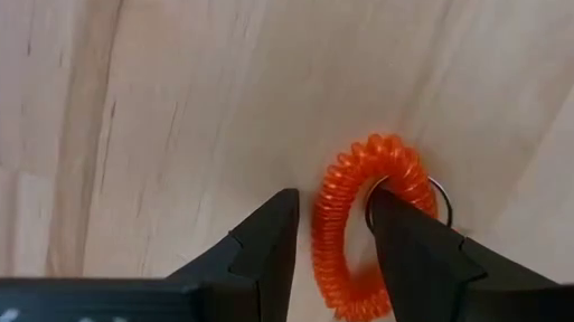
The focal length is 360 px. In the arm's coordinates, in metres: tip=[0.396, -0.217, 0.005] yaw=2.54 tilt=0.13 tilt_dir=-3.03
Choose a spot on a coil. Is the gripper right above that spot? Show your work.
Coil: at (328, 219)
Where the gripper would land: (341, 208)
Error right in the image ≈ -0.005 m
Error up in the image ≈ 0.000 m
Image right, in the arm's axes = (cos(yaw), sin(yaw)) = (cos(2.54), sin(2.54)) = (-0.824, 0.566)
Image up, in the arm's axes = (-sin(yaw), cos(yaw)) = (-0.566, -0.824)
Move = error right × image right + error up × image up = -0.005 × (-0.824, 0.566) + 0.000 × (-0.566, -0.824) = (0.004, -0.003) m
Goal = tip + move = (0.396, -0.217) + (0.004, -0.003) = (0.400, -0.220) m
Length of the move = √(0.004² + (-0.003)²) = 0.005 m
Lined up (within 0.02 m)? 0.005 < 0.02, so yes
